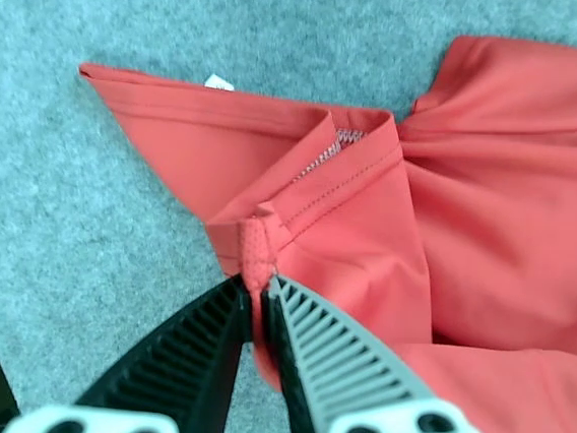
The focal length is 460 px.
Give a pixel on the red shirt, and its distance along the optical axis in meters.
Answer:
(465, 173), 0.183 meters

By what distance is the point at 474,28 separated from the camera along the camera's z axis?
21.0cm

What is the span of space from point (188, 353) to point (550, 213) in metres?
0.14

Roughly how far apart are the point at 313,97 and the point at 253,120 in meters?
0.03

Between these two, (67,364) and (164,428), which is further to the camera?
(67,364)

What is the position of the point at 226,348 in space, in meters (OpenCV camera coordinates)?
(-0.014, 0.030, 0.104)

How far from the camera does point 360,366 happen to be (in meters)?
0.09

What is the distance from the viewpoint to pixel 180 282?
20.4cm

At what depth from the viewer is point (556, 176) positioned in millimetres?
176

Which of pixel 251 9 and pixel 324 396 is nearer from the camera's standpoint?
pixel 324 396

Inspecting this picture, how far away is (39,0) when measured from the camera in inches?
8.50

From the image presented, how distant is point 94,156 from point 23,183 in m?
0.04

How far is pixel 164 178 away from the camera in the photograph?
0.20 metres

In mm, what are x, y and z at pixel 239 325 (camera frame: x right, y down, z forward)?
(-13, 28, 117)

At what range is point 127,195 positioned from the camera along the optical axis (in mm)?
208

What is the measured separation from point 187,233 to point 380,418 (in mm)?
145

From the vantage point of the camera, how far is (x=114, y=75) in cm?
20.1

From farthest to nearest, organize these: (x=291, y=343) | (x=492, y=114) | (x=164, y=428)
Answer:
(x=492, y=114) > (x=291, y=343) > (x=164, y=428)
